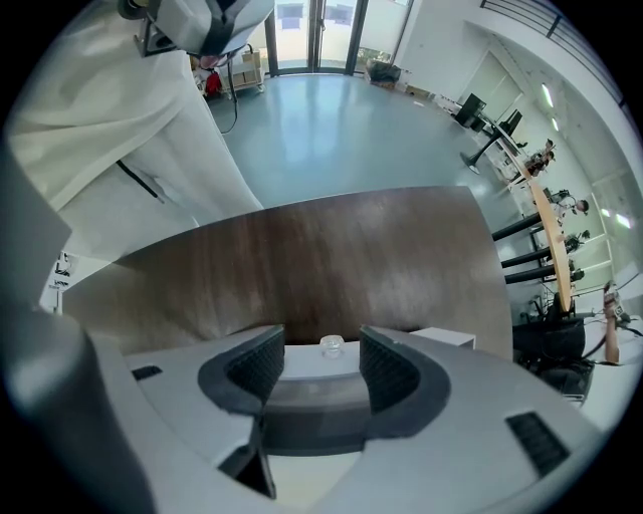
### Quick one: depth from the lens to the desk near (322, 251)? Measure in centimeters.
Approximately 16.0 centimeters.

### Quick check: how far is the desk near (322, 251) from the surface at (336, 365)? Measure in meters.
Approximately 0.107 meters.

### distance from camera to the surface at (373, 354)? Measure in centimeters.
Approximately 8.6 centimeters.

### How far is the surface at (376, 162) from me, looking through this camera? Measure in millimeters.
Approximately 1006 millimeters.

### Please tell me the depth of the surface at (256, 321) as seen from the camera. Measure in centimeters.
Approximately 13.7 centimeters.

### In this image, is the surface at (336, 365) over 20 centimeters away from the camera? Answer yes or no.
No.

